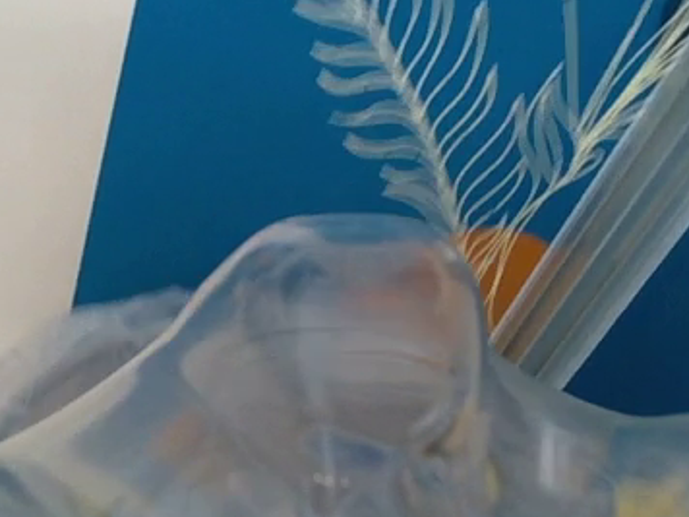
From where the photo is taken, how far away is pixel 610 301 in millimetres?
429

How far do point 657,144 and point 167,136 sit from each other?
24.4 centimetres

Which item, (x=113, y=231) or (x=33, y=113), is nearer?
(x=33, y=113)

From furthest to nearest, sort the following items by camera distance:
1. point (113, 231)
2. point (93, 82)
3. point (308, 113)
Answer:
point (113, 231), point (308, 113), point (93, 82)

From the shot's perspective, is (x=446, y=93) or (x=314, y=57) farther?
(x=446, y=93)

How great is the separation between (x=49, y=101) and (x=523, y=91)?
0.22 m

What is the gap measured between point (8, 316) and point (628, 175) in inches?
13.45

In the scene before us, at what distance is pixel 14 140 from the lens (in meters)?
0.35

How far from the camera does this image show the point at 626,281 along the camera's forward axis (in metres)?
0.42

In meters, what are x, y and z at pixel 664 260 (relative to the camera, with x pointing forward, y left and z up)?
(0.406, -0.171, -0.001)

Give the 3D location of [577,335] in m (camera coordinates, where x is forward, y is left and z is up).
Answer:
(0.446, -0.137, -0.046)

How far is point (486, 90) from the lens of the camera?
0.37 metres

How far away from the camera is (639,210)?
0.40 m

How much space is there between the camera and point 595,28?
361 millimetres

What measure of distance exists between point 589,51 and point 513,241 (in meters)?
0.12

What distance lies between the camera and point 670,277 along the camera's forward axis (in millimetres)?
400

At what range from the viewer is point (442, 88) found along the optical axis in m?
0.37

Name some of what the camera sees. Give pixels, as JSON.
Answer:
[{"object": "held bottle", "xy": [360, 376]}]
